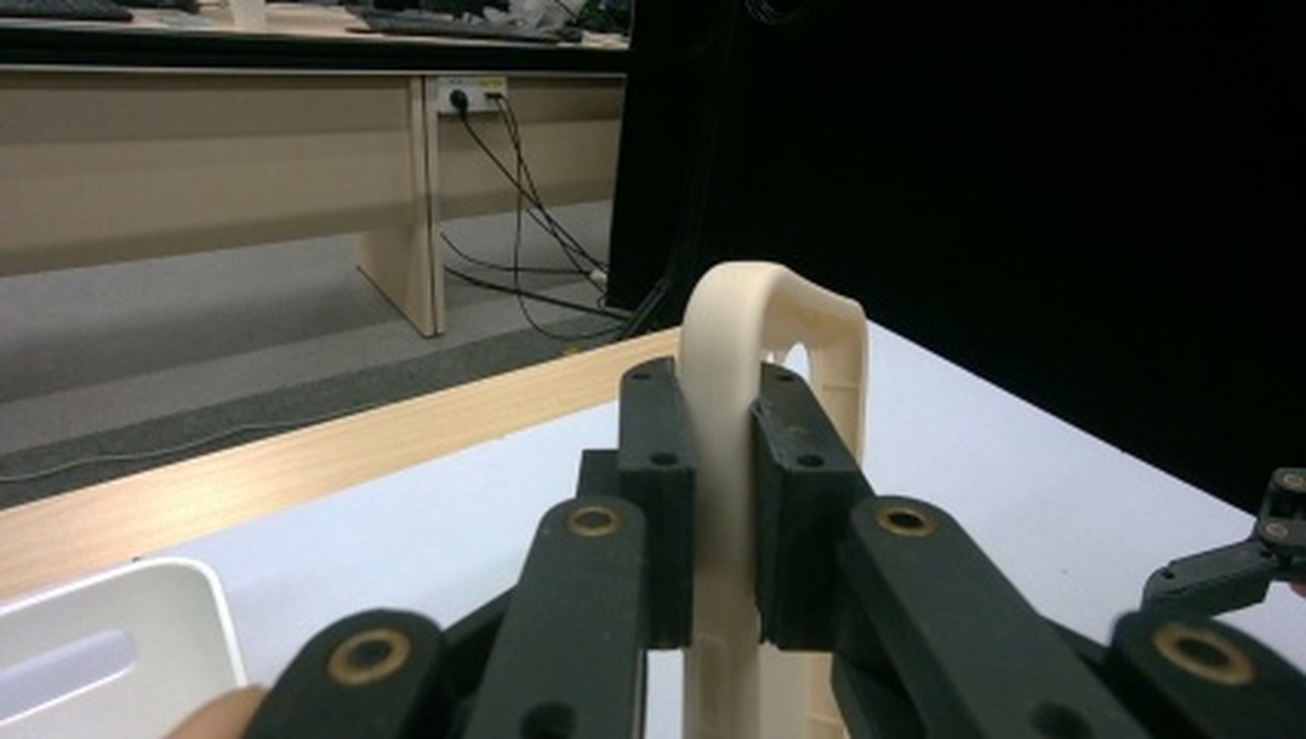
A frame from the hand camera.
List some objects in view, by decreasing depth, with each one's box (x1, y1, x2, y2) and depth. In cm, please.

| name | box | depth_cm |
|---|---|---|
| white power strip | [434, 77, 508, 114] | 148.8 |
| wooden office desk | [0, 6, 622, 336] | 118.0 |
| wooden office desk | [0, 329, 678, 600] | 37.2 |
| white plastic basket | [0, 557, 246, 739] | 22.3 |

